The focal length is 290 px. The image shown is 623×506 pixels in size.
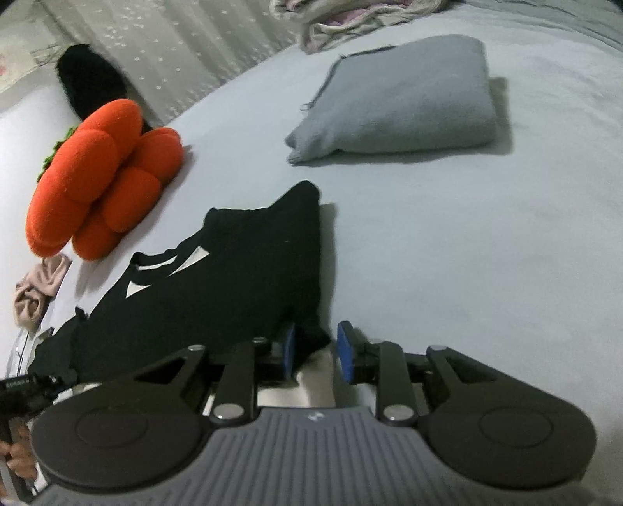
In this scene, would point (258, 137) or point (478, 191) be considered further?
point (258, 137)

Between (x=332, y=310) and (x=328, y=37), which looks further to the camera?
(x=328, y=37)

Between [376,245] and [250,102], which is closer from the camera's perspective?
[376,245]

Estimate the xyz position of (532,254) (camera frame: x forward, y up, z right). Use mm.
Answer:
(125, 2, 119)

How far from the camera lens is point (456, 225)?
161mm

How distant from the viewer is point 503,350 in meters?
0.108

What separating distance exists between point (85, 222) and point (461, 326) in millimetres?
590

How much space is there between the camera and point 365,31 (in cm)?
58.6

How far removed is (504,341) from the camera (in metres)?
0.110

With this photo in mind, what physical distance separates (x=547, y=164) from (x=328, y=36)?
733 millimetres

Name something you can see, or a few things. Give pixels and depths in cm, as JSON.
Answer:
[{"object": "soft pale grey sheet", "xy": [448, 241], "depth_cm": 15.8}]

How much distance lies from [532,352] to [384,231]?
120mm

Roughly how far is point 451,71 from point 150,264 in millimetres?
380

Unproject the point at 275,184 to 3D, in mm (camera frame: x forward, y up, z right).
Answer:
(287, 76, -39)

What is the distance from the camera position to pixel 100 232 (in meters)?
0.434

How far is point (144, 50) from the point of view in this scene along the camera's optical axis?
1586 mm

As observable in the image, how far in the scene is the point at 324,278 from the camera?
0.187 m

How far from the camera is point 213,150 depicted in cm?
48.0
